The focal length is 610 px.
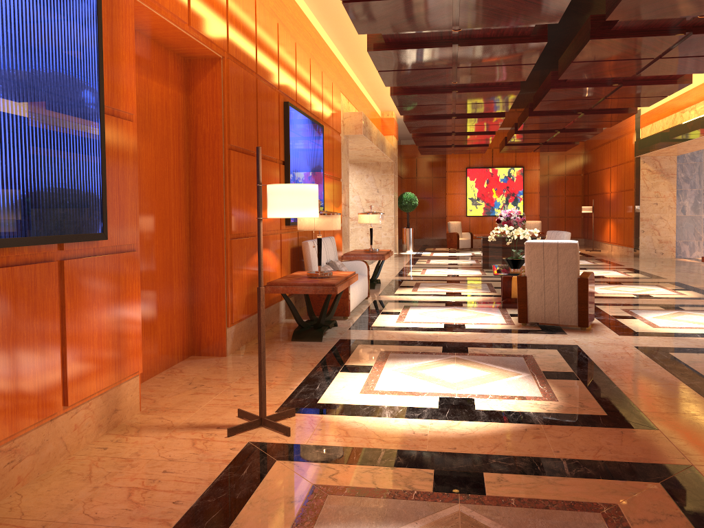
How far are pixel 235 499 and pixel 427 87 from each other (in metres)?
8.61

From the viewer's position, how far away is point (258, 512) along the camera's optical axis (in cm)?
258

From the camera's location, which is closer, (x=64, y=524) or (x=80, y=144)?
(x=64, y=524)

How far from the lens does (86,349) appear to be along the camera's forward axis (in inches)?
129

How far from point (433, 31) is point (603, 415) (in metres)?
4.87

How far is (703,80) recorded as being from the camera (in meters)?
12.3

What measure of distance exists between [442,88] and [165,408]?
7.78 metres

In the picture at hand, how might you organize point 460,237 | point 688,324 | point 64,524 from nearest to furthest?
1. point 64,524
2. point 688,324
3. point 460,237

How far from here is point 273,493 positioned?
2.75 meters

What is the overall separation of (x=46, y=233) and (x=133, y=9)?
66.6 inches

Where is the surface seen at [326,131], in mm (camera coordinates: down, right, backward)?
(-1703, -396, -9608)

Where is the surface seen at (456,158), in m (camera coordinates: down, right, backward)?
(-2.90, 3.74, -21.74)

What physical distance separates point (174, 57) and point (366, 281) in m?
4.44

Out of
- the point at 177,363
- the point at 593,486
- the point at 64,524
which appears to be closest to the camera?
the point at 64,524

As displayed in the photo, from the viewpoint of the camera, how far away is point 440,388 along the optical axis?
4.38 m

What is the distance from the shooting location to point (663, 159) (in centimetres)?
1625

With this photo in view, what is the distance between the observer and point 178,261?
205 inches

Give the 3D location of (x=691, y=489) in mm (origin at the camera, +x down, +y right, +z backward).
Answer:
(1132, 1540, -2765)

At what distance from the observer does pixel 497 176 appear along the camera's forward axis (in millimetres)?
21487

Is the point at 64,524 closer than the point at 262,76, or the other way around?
the point at 64,524

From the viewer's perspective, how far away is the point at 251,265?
5.97m

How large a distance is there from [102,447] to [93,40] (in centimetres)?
220

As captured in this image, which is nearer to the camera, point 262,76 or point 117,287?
point 117,287
